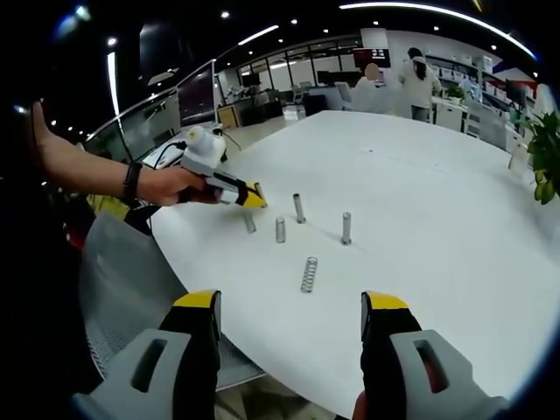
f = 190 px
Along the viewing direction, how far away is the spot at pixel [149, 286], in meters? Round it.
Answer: about 0.27 meters
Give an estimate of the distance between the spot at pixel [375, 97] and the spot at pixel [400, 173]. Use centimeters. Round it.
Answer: about 99 centimeters
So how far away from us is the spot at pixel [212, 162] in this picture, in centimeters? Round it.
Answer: about 28 centimeters
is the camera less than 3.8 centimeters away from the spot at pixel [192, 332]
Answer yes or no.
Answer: no
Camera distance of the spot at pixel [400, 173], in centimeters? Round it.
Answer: about 40 centimeters
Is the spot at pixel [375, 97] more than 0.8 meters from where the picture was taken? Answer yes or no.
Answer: yes
